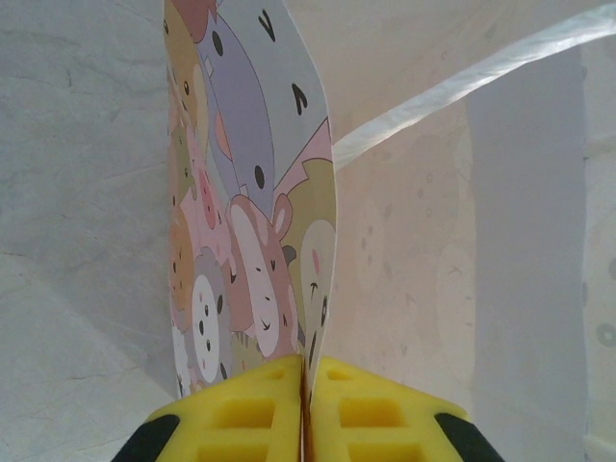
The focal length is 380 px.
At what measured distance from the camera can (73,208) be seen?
291 mm

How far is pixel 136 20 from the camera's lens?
314 millimetres

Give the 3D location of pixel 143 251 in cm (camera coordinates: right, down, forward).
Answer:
(-12.8, 1.6, 30.4)

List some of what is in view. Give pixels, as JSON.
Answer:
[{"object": "rope handle", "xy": [462, 87]}]

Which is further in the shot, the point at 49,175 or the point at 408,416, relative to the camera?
the point at 49,175

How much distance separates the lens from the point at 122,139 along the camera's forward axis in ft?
1.000

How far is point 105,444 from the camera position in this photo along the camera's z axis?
0.286m

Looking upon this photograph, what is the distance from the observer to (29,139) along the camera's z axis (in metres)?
0.285

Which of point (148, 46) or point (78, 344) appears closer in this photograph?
point (78, 344)

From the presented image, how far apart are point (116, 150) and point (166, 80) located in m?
0.073

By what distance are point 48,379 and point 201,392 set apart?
28.0 cm

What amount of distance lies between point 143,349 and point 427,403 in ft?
0.930

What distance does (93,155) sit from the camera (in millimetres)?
298

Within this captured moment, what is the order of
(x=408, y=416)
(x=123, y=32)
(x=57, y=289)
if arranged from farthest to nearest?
(x=123, y=32) > (x=57, y=289) > (x=408, y=416)

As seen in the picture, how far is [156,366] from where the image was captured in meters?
0.301

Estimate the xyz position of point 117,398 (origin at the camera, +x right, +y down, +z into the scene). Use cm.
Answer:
(-14.4, 13.0, 29.1)

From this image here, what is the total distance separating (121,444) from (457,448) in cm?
31.5

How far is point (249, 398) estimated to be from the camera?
0.070 metres
